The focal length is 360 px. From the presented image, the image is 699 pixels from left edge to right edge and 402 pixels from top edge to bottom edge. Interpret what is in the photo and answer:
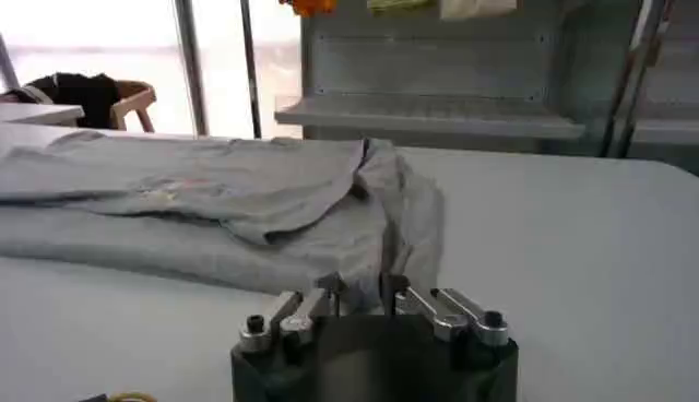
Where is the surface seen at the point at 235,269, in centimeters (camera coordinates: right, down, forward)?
(-8.3, 4.3, 25.2)

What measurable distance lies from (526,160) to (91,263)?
1.655 ft

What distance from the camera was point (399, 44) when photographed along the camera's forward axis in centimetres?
132.9

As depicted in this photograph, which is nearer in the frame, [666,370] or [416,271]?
[666,370]

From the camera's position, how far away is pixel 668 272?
25.6 cm

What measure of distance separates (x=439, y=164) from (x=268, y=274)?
1.017 feet

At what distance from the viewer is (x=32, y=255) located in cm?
27.7

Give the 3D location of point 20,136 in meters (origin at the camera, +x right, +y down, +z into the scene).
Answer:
(-0.576, -0.124, 0.619)

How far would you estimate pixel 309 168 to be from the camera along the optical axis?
458 millimetres

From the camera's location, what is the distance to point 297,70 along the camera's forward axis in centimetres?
165.1

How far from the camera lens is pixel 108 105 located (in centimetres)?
171.9

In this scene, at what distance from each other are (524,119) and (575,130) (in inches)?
5.24

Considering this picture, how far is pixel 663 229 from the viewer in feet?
1.032

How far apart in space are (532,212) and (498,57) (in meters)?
1.129

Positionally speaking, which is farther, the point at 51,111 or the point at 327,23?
the point at 327,23

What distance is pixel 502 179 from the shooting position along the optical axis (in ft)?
1.406

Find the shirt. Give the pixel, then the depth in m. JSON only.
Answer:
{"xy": [382, 235], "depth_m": 0.289}

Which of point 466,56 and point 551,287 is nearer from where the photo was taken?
point 551,287
